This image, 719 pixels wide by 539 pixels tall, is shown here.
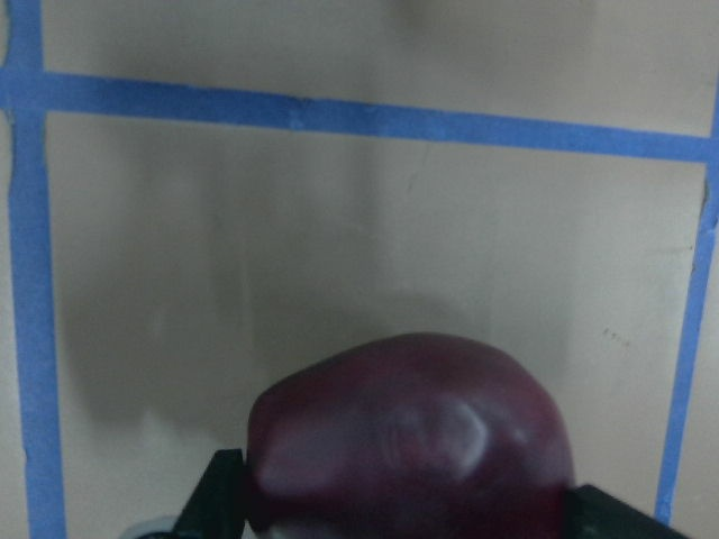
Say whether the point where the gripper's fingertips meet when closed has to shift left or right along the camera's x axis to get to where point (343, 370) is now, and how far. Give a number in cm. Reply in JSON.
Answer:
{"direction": "left", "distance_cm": 1.8}

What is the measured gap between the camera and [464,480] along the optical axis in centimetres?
13.9

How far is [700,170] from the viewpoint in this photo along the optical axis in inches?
8.08

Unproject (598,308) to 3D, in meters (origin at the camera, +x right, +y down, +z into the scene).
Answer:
(0.091, 0.014, 0.202)

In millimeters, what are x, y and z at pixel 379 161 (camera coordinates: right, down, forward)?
(5, -35, 166)

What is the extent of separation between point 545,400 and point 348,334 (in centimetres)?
6.7

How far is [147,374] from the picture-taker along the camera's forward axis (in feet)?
0.513

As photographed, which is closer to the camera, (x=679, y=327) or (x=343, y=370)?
(x=343, y=370)

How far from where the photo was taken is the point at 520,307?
191mm

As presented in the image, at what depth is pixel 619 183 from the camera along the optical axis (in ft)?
0.639

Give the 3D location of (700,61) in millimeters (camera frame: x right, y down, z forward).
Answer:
(128, -80, 196)

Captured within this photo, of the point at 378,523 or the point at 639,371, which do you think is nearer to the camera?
the point at 378,523

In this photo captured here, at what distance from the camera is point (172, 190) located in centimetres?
15.0

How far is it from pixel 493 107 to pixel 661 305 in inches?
4.33

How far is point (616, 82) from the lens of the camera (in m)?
0.187

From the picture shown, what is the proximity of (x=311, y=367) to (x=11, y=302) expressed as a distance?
8.6 centimetres

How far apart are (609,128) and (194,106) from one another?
0.471ft

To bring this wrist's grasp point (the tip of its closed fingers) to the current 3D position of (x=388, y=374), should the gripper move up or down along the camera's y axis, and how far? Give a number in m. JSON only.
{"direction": "up", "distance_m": 0.028}

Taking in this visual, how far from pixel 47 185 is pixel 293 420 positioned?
3.65 inches

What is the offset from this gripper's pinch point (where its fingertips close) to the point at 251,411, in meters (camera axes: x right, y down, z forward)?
(-0.047, -0.013, 0.004)

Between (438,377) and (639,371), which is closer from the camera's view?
(438,377)

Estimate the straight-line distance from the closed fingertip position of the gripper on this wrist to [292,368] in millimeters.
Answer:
45

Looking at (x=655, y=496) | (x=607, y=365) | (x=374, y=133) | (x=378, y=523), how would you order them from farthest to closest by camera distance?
(x=655, y=496) > (x=607, y=365) > (x=374, y=133) > (x=378, y=523)

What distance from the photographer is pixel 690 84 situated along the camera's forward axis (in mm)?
197

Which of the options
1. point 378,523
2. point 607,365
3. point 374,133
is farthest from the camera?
point 607,365

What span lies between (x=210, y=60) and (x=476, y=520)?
145 millimetres

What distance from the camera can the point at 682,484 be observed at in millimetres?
233
